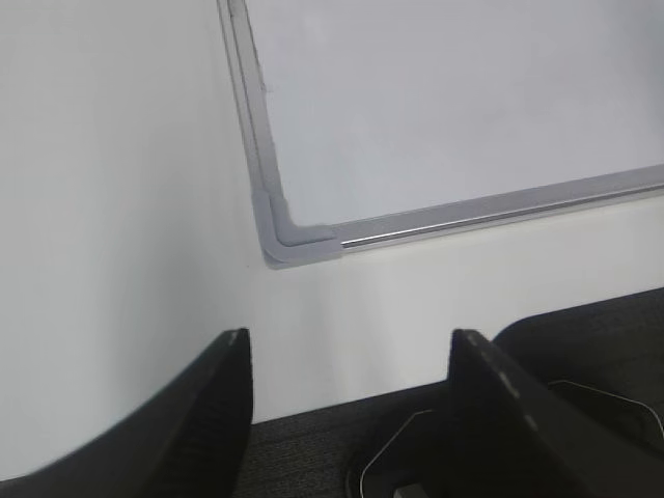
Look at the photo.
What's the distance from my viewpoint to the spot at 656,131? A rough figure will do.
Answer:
34 centimeters.
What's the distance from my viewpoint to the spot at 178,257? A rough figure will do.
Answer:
32 centimeters.
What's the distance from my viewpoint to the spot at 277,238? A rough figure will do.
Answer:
31 centimeters.
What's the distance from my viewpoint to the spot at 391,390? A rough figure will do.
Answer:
30 centimeters.
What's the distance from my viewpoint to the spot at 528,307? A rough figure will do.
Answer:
31 centimeters.
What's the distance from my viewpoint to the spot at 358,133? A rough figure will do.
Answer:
33 centimeters.
